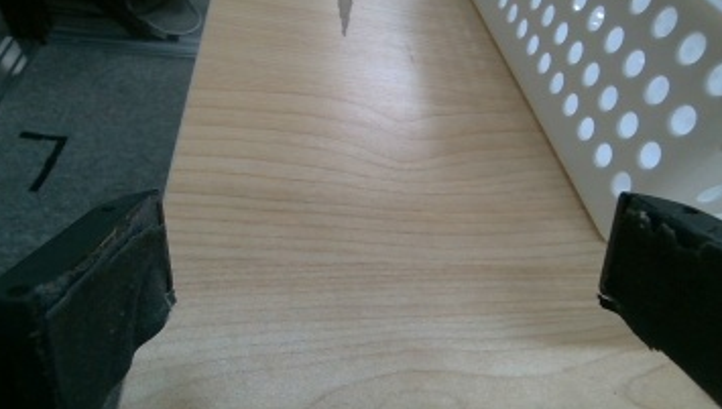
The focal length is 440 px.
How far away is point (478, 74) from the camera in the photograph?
235 millimetres

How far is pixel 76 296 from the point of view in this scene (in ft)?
0.19

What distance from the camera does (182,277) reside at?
130 mm

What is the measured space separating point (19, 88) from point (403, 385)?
1.23m

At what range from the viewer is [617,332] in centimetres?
15.2

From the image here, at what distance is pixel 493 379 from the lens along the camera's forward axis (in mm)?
132

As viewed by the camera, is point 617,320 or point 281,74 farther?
point 281,74

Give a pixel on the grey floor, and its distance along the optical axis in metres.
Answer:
(62, 98), 0.996 metres

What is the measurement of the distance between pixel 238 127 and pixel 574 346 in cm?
14.3

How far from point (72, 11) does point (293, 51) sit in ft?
4.24

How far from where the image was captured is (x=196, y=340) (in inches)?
4.73

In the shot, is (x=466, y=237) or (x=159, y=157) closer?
(x=466, y=237)

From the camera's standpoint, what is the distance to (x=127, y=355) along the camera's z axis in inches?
2.85

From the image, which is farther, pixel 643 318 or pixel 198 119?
pixel 198 119

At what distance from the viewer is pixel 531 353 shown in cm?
14.0

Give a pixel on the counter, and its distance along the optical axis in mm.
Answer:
[356,220], 158 mm

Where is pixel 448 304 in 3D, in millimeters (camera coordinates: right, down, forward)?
(28, 32, 145)

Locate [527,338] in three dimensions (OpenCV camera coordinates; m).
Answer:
(0.053, 0.043, 0.143)

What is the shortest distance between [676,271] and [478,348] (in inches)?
2.82
